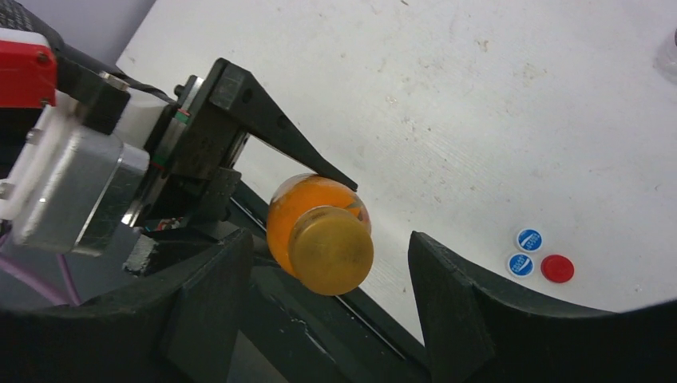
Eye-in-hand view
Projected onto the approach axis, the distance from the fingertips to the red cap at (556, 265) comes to 10.6cm.
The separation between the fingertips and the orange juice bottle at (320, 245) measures 1.1cm.
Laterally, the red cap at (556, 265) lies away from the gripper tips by 25.7cm right.
